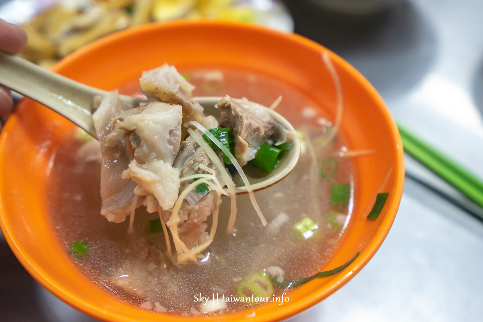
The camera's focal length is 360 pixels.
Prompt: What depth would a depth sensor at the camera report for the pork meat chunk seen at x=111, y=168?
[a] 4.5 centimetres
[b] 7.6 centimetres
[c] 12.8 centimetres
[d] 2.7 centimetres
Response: c

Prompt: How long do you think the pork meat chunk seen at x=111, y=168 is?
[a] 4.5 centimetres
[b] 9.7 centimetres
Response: a

